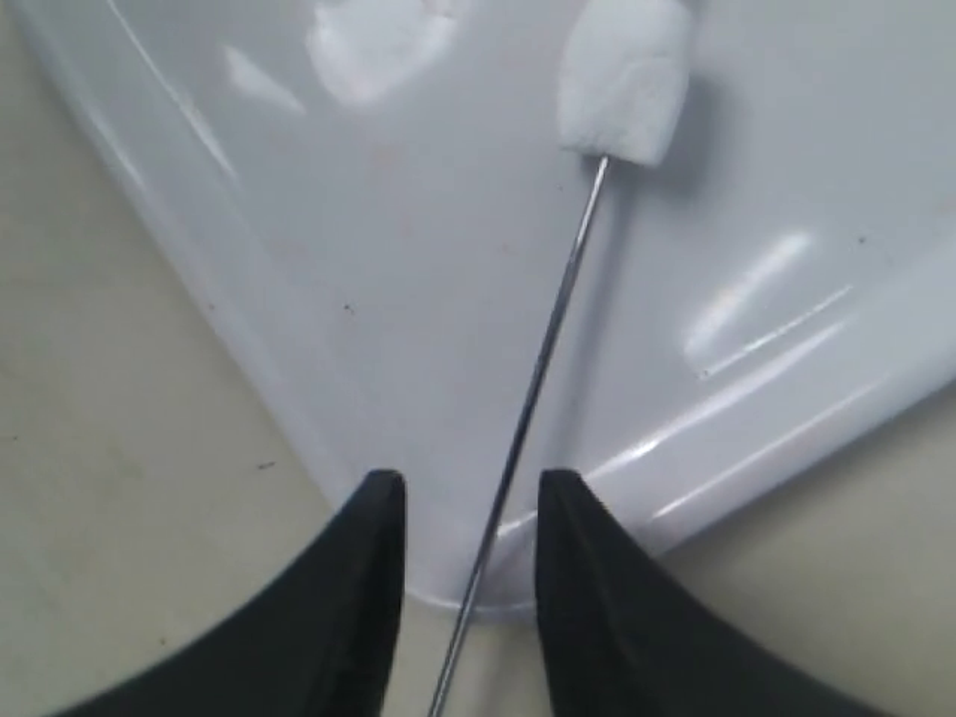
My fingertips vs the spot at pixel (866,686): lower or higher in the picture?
Higher.

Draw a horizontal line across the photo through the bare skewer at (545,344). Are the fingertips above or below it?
Below.

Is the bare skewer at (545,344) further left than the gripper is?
No.

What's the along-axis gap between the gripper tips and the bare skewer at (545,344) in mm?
~34 mm.

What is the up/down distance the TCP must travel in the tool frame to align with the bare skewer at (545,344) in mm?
Up: 18 mm.

